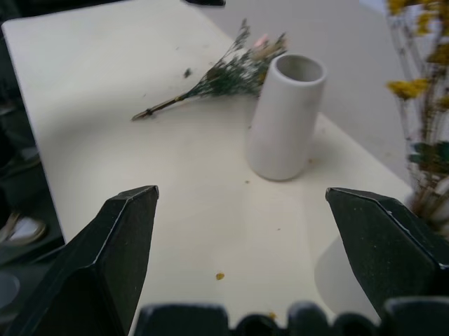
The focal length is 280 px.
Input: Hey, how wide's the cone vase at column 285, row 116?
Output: about 7.0 centimetres
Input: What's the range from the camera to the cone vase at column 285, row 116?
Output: about 29.9 centimetres
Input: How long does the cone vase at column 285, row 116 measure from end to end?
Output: about 15.3 centimetres
